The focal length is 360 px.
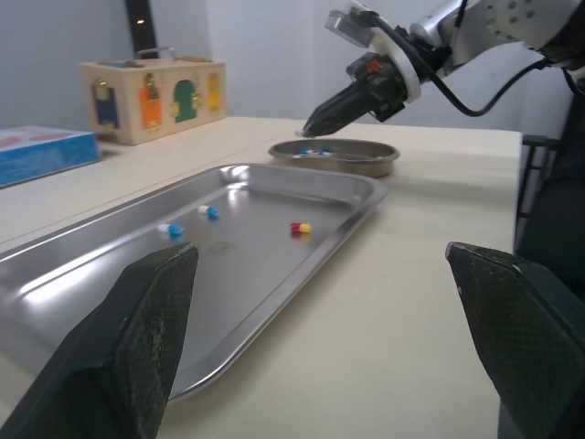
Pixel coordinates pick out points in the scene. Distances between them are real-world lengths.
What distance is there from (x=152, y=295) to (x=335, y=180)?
1.117 ft

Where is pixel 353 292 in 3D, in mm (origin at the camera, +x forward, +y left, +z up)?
(247, -40, -49)

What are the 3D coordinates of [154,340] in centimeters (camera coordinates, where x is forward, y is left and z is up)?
(6.9, 2.7, -2.3)

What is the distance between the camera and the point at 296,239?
0.32 metres

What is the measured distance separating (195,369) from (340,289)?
0.382 feet

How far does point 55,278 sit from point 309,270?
0.660 feet

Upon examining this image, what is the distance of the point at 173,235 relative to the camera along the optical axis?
0.34 meters

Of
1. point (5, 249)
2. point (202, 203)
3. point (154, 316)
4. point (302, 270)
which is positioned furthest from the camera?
point (202, 203)

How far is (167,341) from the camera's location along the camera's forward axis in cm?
7.6

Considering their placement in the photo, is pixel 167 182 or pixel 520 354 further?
pixel 167 182

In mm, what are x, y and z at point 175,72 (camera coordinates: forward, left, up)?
(700, 232, 289)

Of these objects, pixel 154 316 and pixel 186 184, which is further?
pixel 186 184

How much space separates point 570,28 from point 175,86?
62.7 centimetres

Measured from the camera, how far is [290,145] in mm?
527

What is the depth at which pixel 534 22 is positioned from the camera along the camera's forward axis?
0.31m

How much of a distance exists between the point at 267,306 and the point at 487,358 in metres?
0.14

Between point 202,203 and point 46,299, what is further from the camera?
point 202,203

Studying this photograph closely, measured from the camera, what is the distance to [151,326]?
6.7cm

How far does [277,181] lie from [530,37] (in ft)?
0.93

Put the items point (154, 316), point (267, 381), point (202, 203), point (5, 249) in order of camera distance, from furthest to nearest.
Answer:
1. point (202, 203)
2. point (5, 249)
3. point (267, 381)
4. point (154, 316)

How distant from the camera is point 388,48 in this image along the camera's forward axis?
341 mm

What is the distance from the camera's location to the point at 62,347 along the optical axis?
0.190ft

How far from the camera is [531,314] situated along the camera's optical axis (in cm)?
6.8
